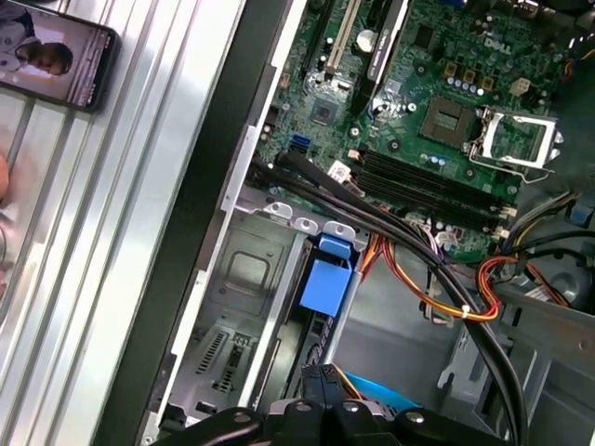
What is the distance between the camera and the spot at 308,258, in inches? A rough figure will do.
8 in.
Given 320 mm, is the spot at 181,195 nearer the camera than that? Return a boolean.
True
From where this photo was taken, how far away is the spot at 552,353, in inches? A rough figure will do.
10 in.
